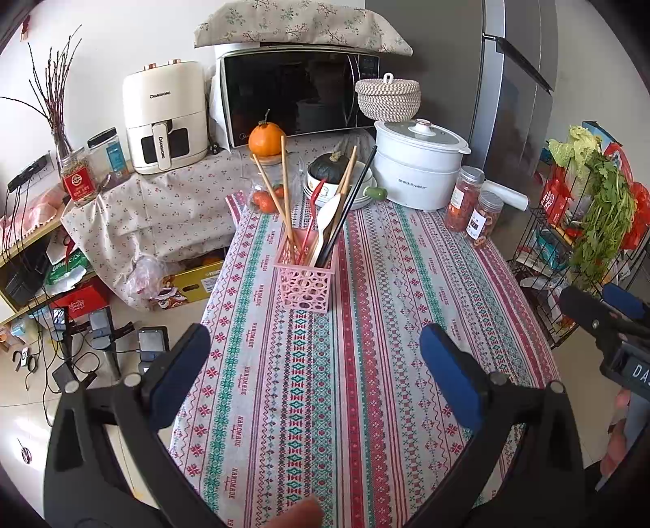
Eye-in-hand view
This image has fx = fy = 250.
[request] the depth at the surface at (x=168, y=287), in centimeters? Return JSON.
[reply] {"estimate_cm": 66.2}
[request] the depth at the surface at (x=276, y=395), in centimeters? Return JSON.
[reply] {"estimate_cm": 27.1}
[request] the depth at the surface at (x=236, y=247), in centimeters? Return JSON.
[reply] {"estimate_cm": 46.6}
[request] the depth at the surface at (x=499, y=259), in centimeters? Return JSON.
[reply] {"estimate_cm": 43.8}
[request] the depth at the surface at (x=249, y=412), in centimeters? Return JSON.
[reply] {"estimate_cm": 25.2}
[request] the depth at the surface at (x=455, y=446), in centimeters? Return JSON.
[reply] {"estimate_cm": 19.9}
